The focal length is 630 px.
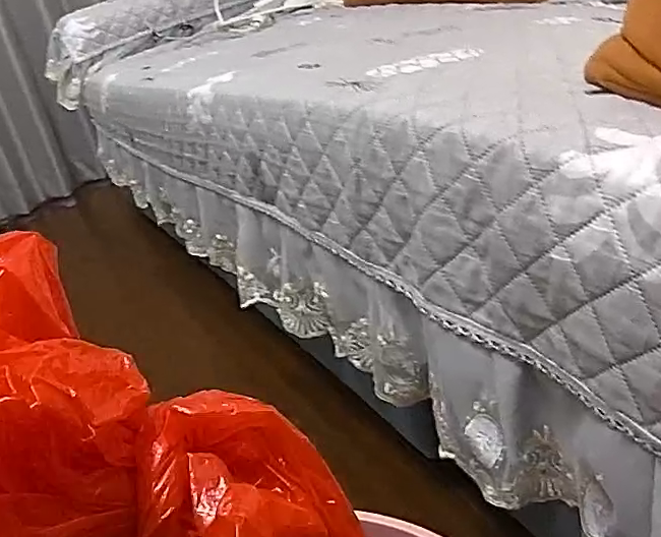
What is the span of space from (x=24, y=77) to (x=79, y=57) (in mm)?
559

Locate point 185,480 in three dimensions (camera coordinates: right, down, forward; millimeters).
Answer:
(-28, 40, 112)

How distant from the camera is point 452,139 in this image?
388mm

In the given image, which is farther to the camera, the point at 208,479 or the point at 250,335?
the point at 250,335

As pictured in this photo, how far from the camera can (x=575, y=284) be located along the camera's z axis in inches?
12.82

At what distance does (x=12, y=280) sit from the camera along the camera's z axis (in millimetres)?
127

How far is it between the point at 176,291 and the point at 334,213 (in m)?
0.722

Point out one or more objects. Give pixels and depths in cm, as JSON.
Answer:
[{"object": "grey quilted sofa", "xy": [608, 179], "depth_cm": 29.4}, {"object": "crumpled red plastic bag", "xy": [39, 484], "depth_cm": 10.2}]

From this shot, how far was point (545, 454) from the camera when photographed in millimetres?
419

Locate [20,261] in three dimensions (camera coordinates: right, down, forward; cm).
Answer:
(-7.0, -0.4, 13.1)

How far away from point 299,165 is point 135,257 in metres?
0.922

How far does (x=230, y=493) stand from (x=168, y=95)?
2.703ft

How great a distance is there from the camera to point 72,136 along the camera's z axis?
1984 mm

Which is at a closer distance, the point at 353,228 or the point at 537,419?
the point at 537,419

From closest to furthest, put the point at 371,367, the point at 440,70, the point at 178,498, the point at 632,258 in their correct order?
the point at 178,498, the point at 632,258, the point at 440,70, the point at 371,367

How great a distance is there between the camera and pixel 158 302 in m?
1.167

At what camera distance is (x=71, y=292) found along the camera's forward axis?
1319 millimetres

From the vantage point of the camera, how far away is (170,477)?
11.0 centimetres
